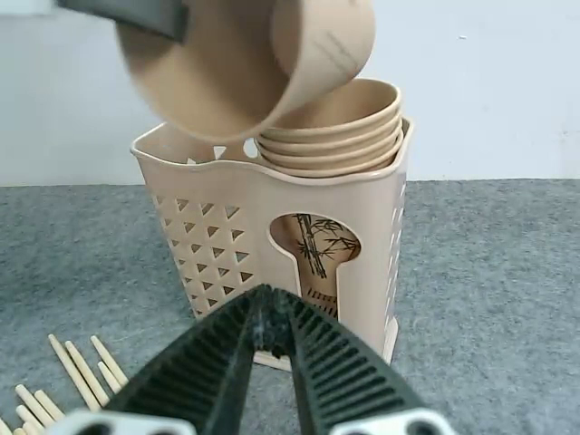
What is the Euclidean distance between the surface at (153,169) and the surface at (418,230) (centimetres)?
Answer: 26.9
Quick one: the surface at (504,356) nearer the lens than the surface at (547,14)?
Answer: yes
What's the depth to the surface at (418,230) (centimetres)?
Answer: 40.1
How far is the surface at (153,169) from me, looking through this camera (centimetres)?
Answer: 21.6
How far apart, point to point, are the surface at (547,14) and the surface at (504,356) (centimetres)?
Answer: 31.3
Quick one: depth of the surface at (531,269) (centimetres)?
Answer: 34.2
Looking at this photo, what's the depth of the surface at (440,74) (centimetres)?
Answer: 41.7
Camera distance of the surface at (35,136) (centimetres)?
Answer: 51.1
